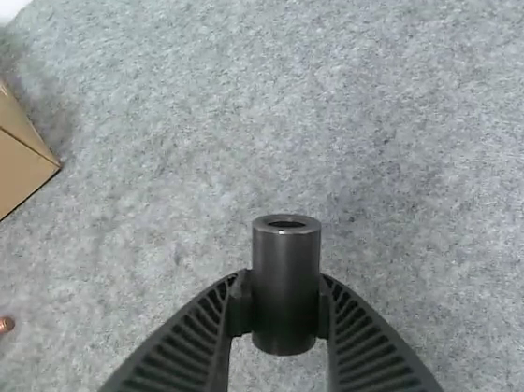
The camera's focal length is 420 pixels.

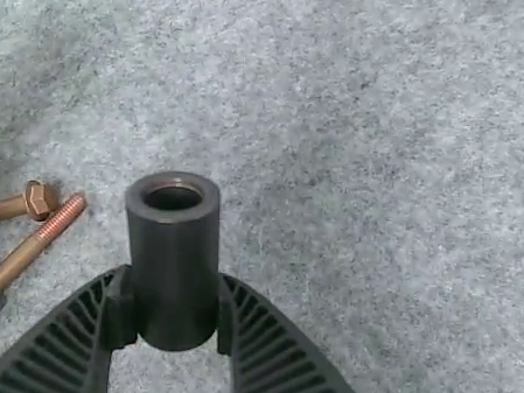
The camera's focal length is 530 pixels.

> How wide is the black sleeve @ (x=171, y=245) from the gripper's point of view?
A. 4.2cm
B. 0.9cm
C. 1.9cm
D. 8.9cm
C
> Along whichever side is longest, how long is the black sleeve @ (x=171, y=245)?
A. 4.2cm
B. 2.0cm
A
